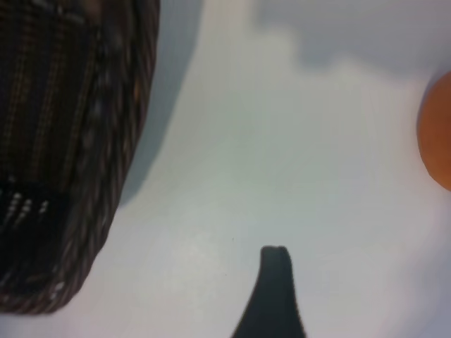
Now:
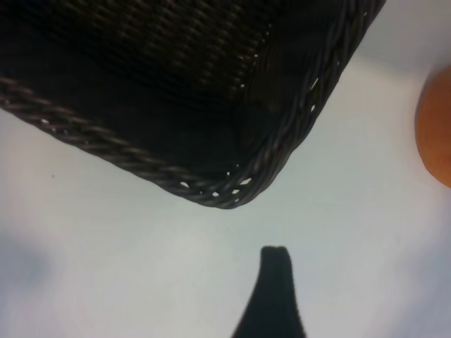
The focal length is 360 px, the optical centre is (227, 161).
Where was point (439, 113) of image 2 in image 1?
[441, 118]
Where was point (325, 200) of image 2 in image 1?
[327, 206]
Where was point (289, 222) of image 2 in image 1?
[291, 228]
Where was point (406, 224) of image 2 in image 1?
[409, 229]
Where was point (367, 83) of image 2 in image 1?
[368, 88]
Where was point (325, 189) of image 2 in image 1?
[327, 195]
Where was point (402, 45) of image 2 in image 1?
[403, 50]
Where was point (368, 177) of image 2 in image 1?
[370, 183]
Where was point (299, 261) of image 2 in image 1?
[301, 267]
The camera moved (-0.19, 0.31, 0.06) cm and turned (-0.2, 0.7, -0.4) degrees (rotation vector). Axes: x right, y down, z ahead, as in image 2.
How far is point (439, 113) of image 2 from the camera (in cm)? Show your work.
Same point in image 1: (441, 118)
Lens distortion: small
With the camera's turn undone = (441, 118) rotated by (0.2, -0.7, 0.4) degrees = (435, 119)
Parallax in y = 119 − 113 = 6 px, too small to triangulate
Depth ≈ 20.6 cm
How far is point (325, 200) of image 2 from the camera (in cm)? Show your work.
Same point in image 1: (327, 206)
Lens distortion: small
With the camera's turn undone = (327, 206) rotated by (0.2, -0.7, 0.4) degrees = (322, 205)
Parallax in y = 205 − 200 = 5 px, too small to triangulate
Depth ≈ 22.6 cm
